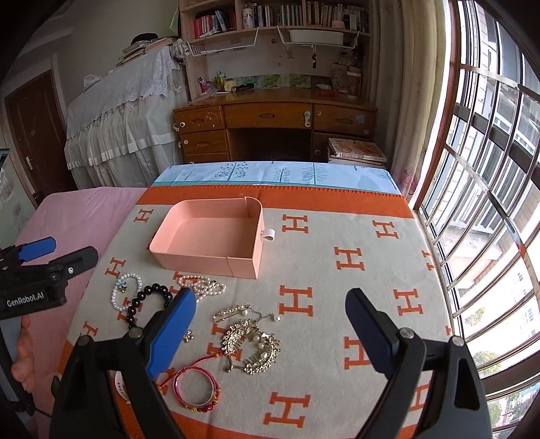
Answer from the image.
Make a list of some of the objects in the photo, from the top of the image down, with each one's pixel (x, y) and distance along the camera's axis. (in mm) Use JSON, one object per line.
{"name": "wooden desk", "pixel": [277, 124], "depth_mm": 1014}
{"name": "book", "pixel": [347, 149], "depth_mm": 804}
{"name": "pink storage box", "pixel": [221, 237], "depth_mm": 359}
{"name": "white pearl bracelet", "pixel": [120, 285], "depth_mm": 285}
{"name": "white pearl bracelet", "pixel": [204, 286], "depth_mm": 287}
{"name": "black bead bracelet", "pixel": [147, 290], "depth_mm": 277}
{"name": "pearl hair clip", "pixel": [268, 345], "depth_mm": 228}
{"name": "red beaded bracelet", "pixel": [208, 406], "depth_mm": 171}

